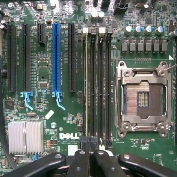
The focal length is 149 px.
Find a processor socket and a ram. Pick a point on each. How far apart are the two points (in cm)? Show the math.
Processor socket: pixel (142, 98), depth ≈ 19.8 cm
Ram: pixel (86, 86), depth ≈ 18.7 cm
Gap across the image ≈ 7.8 cm
Depth gap = 19.8 − 18.7 = 1.1 cm
Distance = √(gap across the image² + depth gap²) = √(7.8² + 1.1²) = 7.9 cm
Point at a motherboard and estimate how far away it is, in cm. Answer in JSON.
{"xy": [45, 71], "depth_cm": 20.3}
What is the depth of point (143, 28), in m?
0.199
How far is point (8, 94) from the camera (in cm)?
20.4
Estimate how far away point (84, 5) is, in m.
0.200
